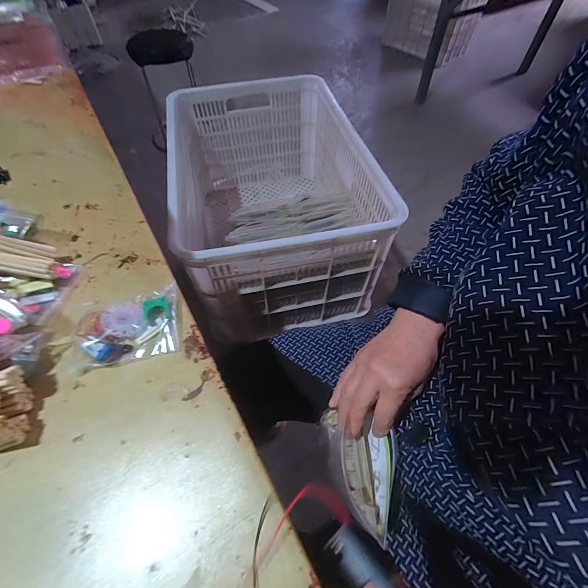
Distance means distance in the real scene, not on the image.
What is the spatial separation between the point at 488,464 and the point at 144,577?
24.3 cm

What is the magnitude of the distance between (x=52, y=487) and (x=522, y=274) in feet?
1.259

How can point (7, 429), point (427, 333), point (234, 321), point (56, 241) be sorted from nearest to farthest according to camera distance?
1. point (7, 429)
2. point (427, 333)
3. point (56, 241)
4. point (234, 321)

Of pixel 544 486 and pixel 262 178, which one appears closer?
pixel 544 486

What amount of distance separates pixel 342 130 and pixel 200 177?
0.476 metres

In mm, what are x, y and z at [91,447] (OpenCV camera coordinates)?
(-167, 127, 258)

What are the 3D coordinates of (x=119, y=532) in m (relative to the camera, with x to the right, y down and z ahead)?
(-0.127, 0.173, 0.227)

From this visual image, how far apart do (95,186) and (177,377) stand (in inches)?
12.75

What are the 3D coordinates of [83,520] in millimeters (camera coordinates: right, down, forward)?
(-156, 168, 231)

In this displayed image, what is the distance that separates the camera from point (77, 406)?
0.276 metres

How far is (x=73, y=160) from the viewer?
0.478 meters

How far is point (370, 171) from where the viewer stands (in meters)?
0.640

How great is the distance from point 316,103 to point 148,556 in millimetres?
1007

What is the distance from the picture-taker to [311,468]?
31.61 inches

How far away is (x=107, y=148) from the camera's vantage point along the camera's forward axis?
490 mm

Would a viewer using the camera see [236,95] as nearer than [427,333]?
No

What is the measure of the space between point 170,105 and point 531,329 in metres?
0.878

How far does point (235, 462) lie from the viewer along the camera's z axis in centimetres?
25.0

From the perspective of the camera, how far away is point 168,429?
0.264 metres

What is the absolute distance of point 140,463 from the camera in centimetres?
25.0

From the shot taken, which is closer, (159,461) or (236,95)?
(159,461)

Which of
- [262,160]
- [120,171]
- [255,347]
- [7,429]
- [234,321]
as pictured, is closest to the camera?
[7,429]

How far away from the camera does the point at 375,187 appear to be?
2.077 feet
